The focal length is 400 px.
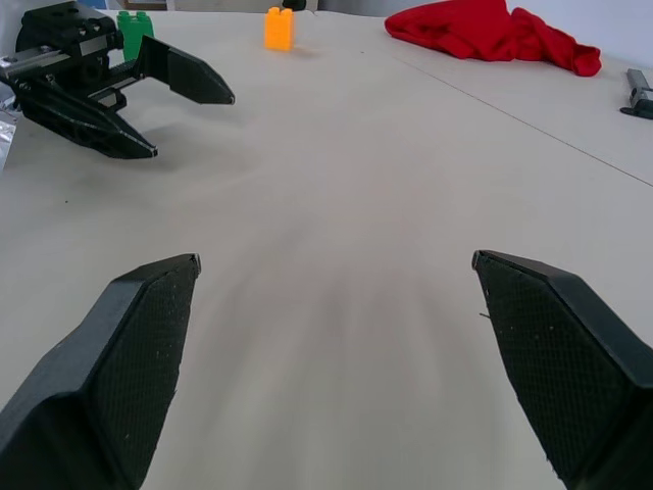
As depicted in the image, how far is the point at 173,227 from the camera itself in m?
0.197

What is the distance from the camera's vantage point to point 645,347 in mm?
60

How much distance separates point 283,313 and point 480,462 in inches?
3.28

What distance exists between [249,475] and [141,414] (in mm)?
57

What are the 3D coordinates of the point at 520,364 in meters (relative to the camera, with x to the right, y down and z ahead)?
(0.041, 0.025, 0.081)

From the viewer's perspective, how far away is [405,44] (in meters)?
0.600

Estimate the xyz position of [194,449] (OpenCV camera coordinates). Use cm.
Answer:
(-3.6, 6.0, 11.5)

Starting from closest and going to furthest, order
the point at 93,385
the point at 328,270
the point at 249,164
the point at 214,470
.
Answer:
1. the point at 93,385
2. the point at 214,470
3. the point at 328,270
4. the point at 249,164

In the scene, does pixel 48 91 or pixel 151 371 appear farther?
pixel 48 91

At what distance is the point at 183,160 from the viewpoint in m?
0.248

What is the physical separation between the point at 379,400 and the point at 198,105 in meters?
0.274

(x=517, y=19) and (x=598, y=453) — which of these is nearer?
(x=598, y=453)

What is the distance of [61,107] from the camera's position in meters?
0.212

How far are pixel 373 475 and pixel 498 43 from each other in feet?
1.996

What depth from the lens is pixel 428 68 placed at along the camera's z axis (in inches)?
19.20

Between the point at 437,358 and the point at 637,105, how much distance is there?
439 mm

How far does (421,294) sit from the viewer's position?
6.71 inches

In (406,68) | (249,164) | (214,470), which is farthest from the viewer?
(406,68)

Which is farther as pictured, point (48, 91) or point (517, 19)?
point (517, 19)

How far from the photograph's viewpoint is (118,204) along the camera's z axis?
0.679 ft

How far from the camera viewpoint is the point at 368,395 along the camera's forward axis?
0.134m

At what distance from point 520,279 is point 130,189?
20.1cm

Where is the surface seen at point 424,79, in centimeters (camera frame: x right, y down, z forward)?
(11.9, -18.2, 45.2)
